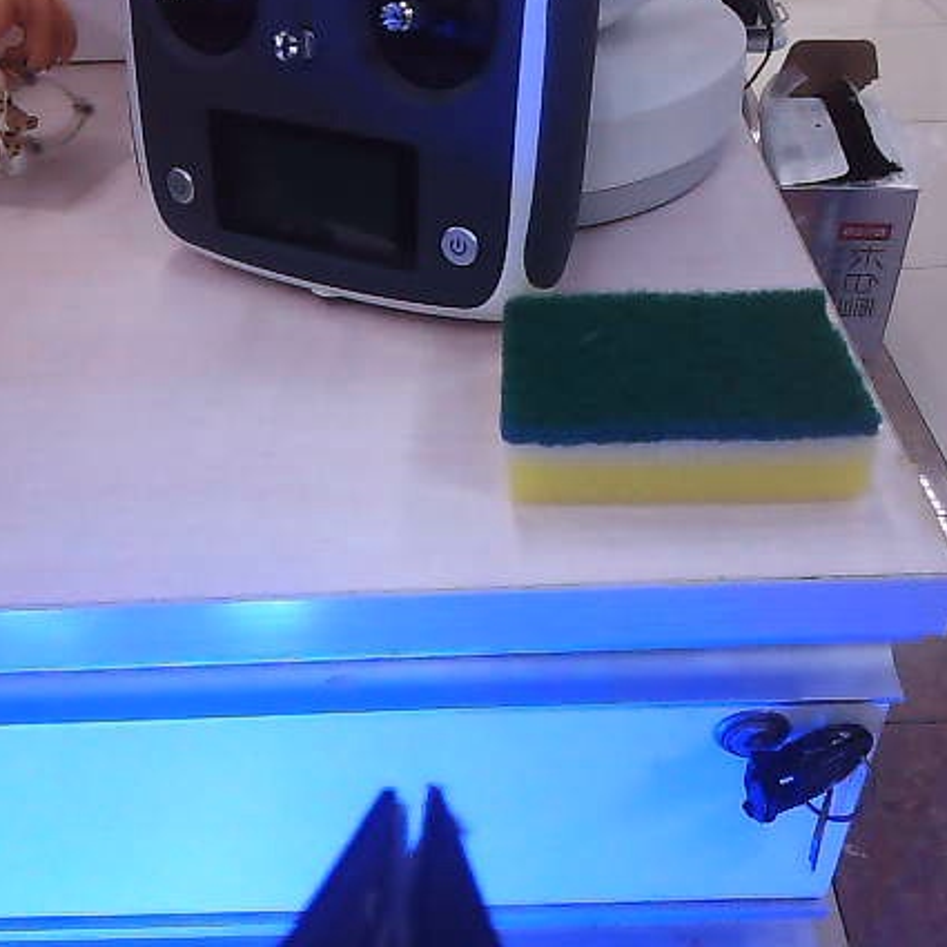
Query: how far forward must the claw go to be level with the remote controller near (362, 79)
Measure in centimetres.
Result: 27.2 centimetres or so.
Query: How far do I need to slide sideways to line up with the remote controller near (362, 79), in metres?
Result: Something like 0.042 metres to the left.
